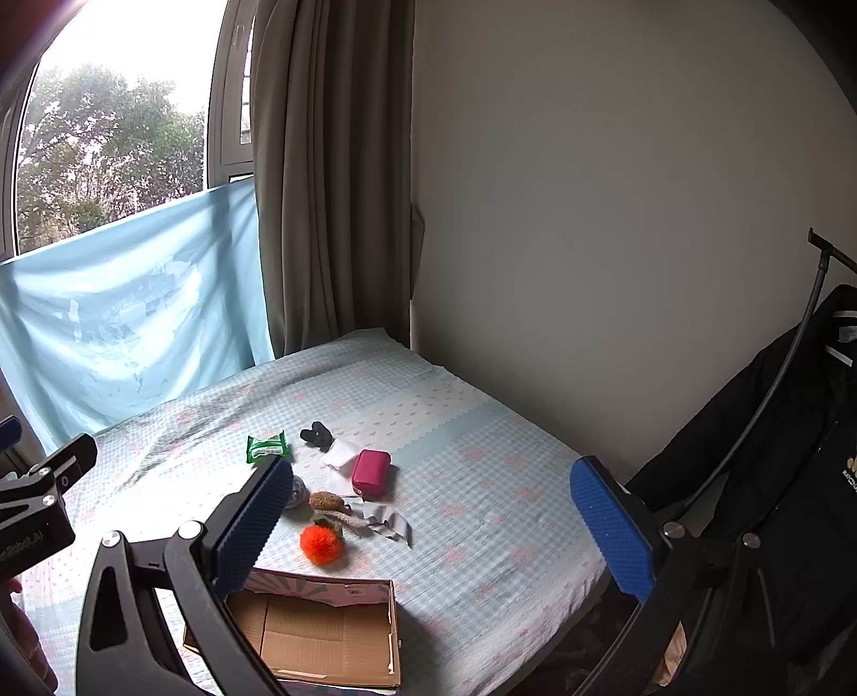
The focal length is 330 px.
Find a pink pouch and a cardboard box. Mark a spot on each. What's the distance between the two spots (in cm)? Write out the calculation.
Pink pouch: at (373, 464), depth ≈ 64.6 cm
Cardboard box: at (328, 632), depth ≈ 36.9 cm
Difference across the image ≈ 21.7 cm
Depth difference = 64.6 − 36.9 = 27.7 cm
Total distance = √(difference across the image² + depth difference²) = √(21.7² + 27.7²) = 35.2 cm
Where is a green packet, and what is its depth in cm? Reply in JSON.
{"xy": [257, 448], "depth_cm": 66.1}
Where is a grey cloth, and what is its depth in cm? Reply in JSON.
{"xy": [340, 235], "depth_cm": 102.6}
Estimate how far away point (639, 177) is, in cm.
50.4
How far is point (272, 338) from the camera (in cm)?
107.8
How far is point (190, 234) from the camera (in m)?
0.813
